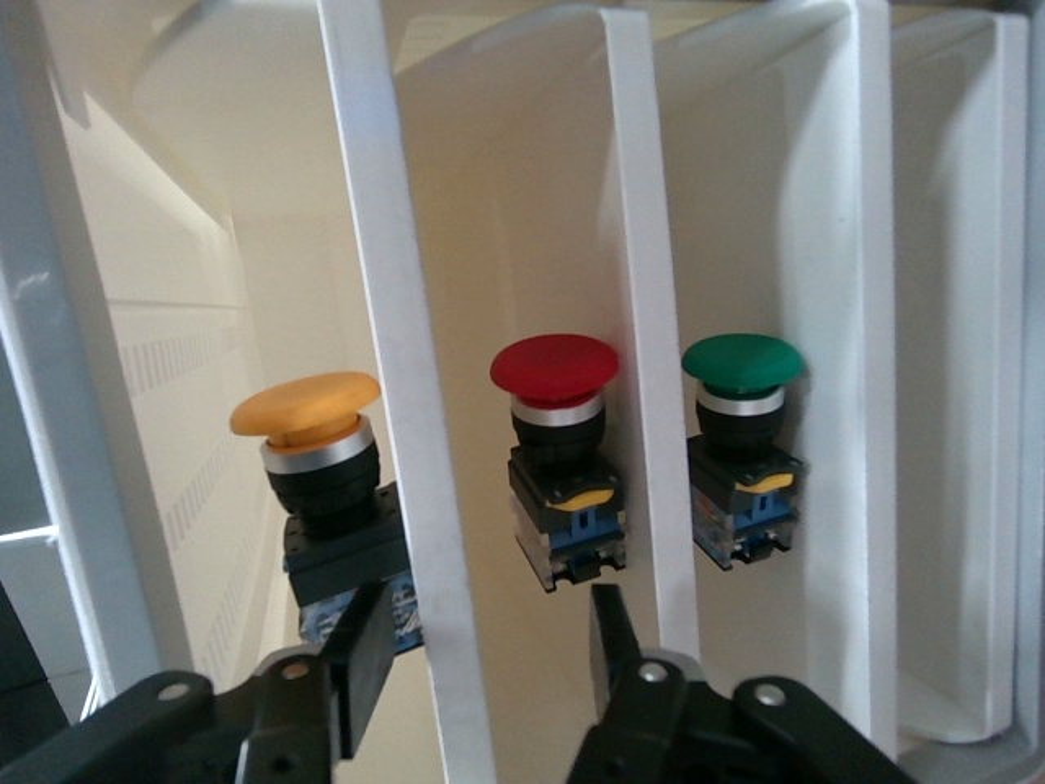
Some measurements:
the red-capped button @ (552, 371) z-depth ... 185 millimetres
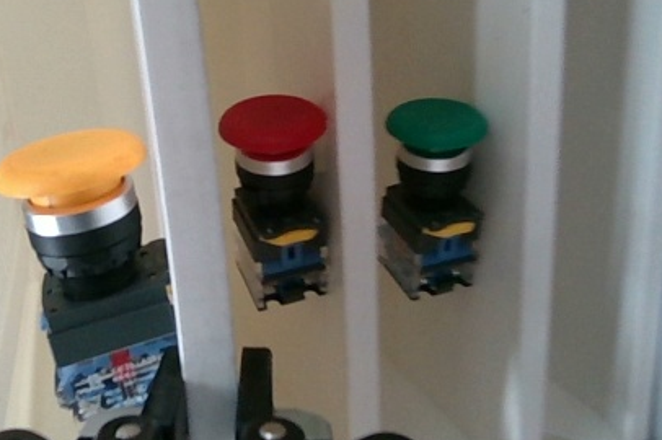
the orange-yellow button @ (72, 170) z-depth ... 195 millimetres
